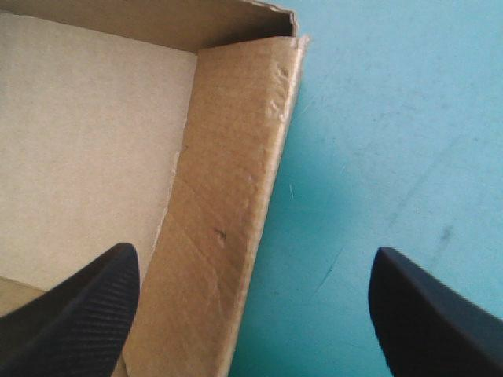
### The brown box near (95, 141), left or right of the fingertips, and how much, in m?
Around 0.102 meters left.

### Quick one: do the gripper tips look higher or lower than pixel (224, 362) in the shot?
The gripper tips are higher in the shot.

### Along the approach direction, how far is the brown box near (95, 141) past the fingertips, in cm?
14.0 centimeters in the pointing direction.

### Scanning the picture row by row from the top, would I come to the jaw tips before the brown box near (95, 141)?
No.

